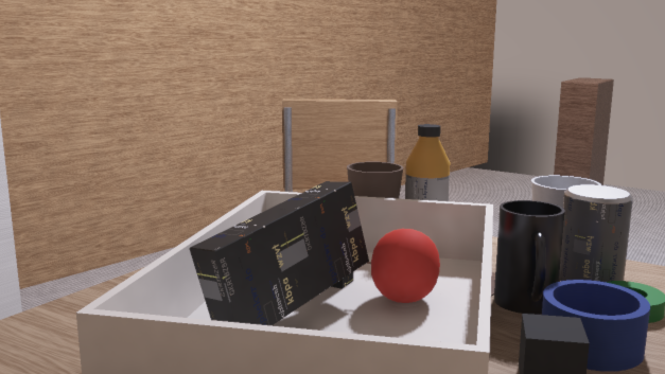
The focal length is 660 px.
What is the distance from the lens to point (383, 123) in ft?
8.019

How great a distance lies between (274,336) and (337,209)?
0.216 m

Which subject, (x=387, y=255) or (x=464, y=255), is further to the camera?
(x=464, y=255)

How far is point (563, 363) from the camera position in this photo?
50.8 centimetres

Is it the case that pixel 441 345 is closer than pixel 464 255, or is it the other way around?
pixel 441 345

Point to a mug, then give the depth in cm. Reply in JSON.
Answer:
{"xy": [523, 251], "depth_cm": 65.8}

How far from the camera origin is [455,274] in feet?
2.538

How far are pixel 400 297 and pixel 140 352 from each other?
271 millimetres

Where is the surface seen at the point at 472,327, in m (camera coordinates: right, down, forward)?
(0.136, 0.137, 0.633)

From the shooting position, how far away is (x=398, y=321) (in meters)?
0.649

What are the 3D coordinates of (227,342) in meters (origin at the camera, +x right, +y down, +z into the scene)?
(-0.074, 0.111, 0.477)

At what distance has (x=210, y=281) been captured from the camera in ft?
1.898

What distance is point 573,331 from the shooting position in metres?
0.522

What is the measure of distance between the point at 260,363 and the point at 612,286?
34.8cm

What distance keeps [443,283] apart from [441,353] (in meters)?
0.312

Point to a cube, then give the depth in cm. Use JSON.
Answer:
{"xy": [553, 356], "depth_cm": 50.9}

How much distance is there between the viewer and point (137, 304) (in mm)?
569

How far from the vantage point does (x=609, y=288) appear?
2.020 feet

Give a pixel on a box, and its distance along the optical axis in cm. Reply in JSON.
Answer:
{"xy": [281, 255], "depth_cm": 61.0}

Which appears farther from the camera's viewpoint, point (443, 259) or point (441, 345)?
point (443, 259)
